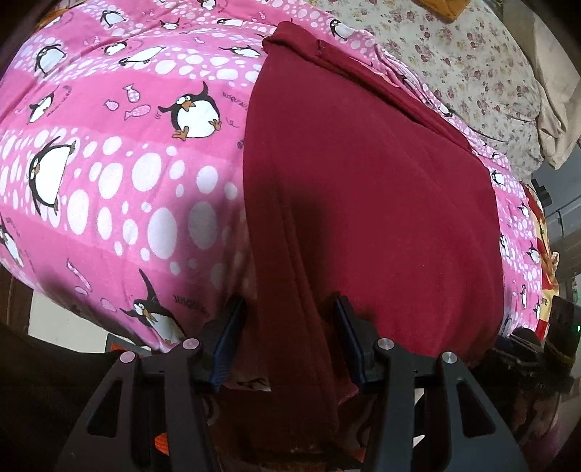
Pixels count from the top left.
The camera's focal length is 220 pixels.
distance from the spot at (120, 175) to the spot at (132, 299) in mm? ~72 mm
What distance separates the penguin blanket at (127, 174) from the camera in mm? I'd say 97 mm.
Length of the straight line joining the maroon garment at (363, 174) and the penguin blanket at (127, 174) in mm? I get 153 mm.
